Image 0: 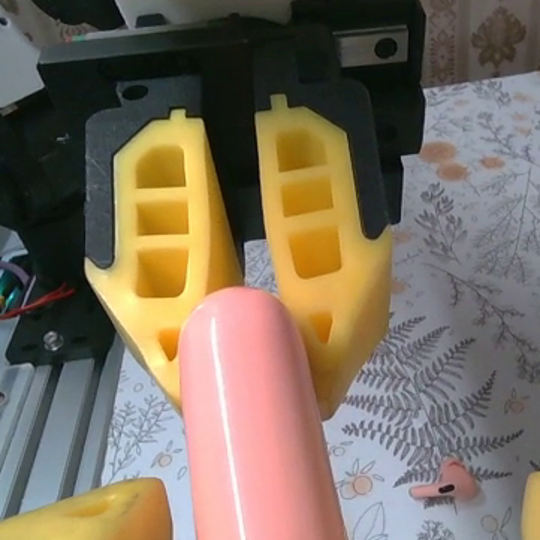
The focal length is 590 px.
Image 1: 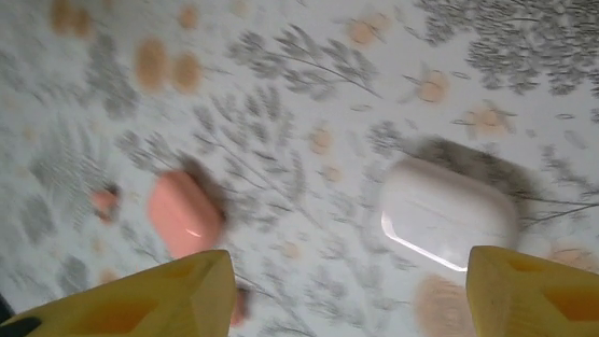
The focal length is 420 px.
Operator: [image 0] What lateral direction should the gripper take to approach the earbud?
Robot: right
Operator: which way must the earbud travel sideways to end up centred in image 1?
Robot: right
